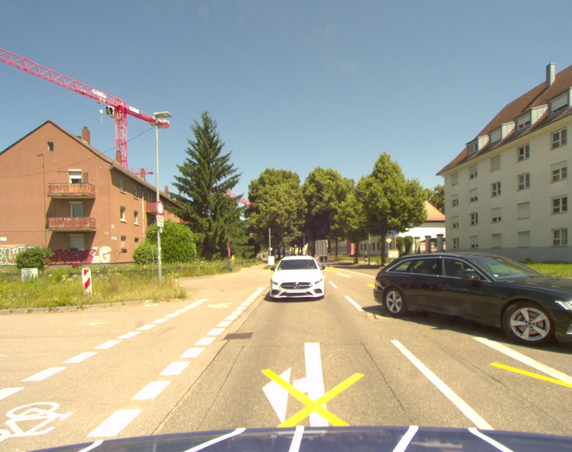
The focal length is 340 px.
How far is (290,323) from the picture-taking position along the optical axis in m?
7.83

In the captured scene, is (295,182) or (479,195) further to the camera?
(295,182)

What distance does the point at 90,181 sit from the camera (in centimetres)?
3004

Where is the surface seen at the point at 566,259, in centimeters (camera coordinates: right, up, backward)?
(2266, -270, -2597)

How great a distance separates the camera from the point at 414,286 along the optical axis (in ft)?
22.2

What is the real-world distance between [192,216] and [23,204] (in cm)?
1377

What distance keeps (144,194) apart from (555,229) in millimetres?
40116

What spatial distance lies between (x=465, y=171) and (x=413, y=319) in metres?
39.3

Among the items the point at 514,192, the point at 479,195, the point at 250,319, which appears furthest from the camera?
the point at 479,195

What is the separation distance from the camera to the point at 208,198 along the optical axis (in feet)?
127

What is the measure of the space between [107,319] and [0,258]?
2646 centimetres

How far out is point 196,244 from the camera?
3610 centimetres

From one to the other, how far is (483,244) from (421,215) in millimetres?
11291

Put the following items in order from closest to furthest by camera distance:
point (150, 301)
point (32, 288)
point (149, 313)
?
point (149, 313), point (150, 301), point (32, 288)

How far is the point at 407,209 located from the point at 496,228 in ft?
36.1

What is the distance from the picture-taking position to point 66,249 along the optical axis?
2904cm

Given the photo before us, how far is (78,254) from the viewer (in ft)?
95.3

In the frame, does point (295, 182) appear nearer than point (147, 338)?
No

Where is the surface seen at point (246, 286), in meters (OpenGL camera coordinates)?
(-1.91, -2.96, -16.33)

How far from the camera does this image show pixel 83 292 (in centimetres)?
1142

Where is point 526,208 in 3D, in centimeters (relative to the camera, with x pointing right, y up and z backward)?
(2244, 159, -3061)

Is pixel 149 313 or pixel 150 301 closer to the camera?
pixel 149 313

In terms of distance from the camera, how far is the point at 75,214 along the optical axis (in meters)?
32.8
